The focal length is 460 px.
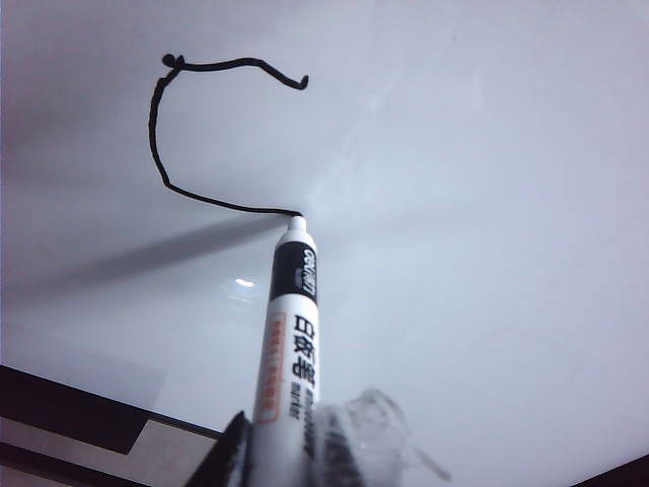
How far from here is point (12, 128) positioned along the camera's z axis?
18.0cm

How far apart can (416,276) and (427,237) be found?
2.4cm

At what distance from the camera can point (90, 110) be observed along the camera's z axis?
16.6 cm

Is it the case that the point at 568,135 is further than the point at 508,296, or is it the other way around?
the point at 508,296

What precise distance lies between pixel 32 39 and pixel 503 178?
0.16 metres

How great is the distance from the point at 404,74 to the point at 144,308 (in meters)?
0.20

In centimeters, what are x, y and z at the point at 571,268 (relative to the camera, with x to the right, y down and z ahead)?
(9.2, 1.0, 17.8)

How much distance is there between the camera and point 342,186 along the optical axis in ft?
0.56

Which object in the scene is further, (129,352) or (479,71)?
(129,352)

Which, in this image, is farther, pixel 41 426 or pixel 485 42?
pixel 41 426

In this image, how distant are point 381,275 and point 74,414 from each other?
12.61 inches

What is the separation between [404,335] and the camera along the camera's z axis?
0.23 meters

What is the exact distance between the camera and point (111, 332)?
0.29 metres

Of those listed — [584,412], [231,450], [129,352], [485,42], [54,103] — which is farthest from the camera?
[129,352]

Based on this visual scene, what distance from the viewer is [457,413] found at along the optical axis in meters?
0.28

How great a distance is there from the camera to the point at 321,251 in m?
0.20

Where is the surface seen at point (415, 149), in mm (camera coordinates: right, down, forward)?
(28, -31, 153)

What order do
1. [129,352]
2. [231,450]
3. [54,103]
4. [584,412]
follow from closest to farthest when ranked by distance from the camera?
[231,450], [54,103], [584,412], [129,352]

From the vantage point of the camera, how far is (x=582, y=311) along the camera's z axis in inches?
7.65

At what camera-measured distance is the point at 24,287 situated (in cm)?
27.3

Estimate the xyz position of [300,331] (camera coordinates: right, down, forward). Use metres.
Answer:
(-0.007, 0.022, 0.116)

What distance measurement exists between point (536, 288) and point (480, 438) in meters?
0.16
